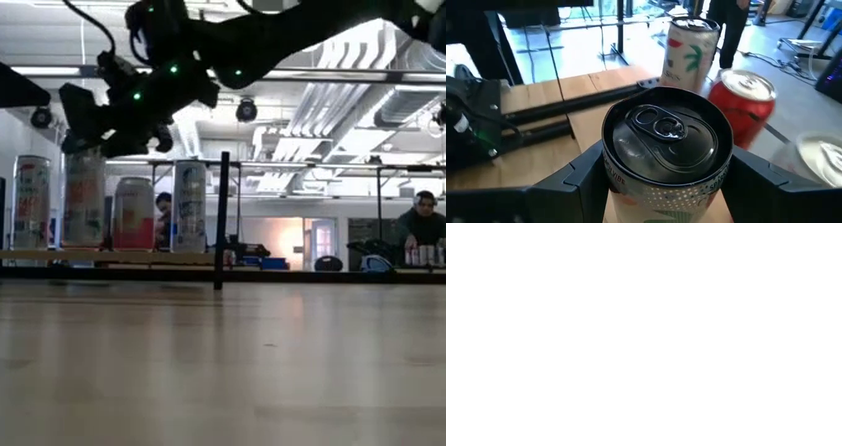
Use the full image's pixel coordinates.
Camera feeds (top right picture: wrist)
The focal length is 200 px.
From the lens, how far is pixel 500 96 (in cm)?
36.9

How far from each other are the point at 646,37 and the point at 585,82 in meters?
2.633

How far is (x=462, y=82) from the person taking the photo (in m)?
0.271

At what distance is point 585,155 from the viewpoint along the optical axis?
3.13 inches

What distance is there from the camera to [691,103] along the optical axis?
9.8 cm

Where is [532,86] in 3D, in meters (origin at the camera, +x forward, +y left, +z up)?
(0.431, 0.250, 0.054)

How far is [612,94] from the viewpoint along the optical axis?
406mm

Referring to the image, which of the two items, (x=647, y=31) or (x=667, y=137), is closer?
(x=667, y=137)

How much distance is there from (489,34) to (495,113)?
14.78 inches

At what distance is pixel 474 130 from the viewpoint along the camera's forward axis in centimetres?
29.2

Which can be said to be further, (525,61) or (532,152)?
(525,61)

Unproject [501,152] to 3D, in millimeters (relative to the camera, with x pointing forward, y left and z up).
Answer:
(289, 212, -59)

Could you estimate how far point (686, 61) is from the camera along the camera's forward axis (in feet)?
0.726

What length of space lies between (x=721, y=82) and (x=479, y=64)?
71.0 centimetres

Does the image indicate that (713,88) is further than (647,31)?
No

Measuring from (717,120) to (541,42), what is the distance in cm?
291.3

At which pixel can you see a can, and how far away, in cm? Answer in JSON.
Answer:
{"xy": [665, 155], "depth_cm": 7.7}

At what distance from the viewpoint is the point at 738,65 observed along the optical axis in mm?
2494
